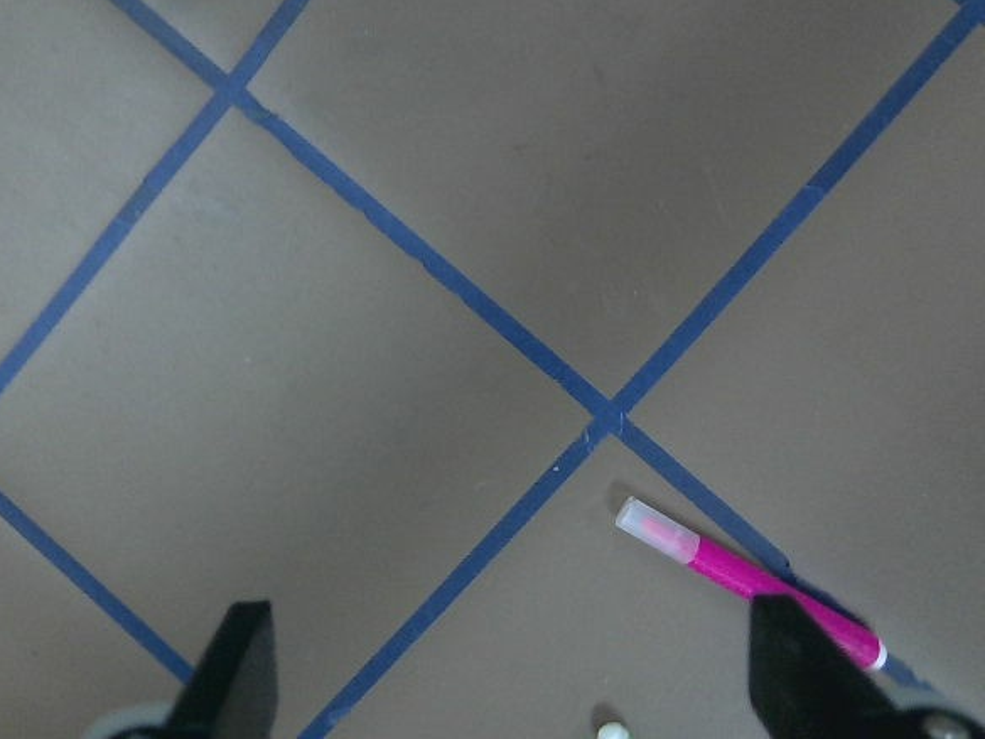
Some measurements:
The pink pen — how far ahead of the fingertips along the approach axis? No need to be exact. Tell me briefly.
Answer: Around 7 inches forward.
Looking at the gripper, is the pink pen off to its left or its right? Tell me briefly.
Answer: Should be right.
